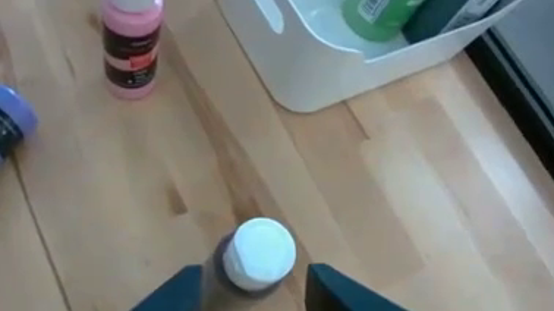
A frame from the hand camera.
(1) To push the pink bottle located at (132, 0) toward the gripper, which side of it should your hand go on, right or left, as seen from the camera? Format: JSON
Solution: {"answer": "left"}
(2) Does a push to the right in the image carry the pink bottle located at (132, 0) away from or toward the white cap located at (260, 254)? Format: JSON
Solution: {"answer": "toward"}
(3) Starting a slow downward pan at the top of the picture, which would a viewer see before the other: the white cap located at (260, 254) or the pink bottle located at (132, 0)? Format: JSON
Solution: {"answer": "the pink bottle"}
